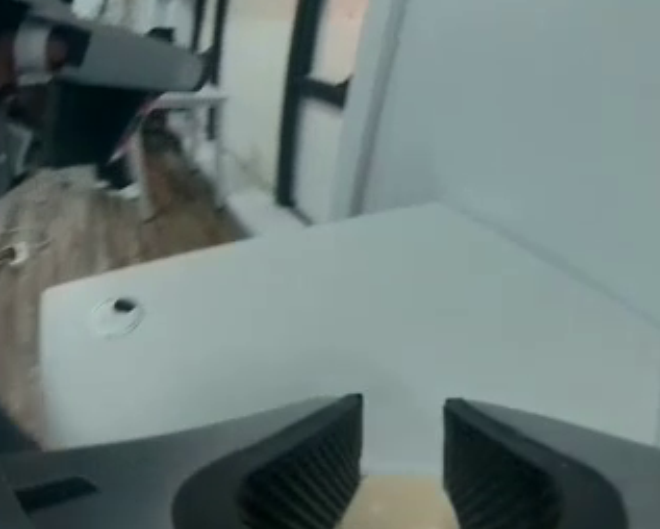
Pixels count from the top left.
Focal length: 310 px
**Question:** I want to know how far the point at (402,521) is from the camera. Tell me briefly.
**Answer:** Roughly 0.6 ft.

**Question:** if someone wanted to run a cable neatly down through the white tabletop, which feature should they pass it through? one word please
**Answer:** hole

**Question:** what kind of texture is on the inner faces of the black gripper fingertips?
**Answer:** ridged, with parallel grooves

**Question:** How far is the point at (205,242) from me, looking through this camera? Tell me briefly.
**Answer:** I'd say 5.6 ft.

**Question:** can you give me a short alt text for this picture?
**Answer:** robot gripper over a white desk

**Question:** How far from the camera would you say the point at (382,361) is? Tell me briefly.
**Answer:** It's roughly 1.1 ft from the lens.

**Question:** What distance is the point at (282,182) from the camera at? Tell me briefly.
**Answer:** That's 6.6 ft.

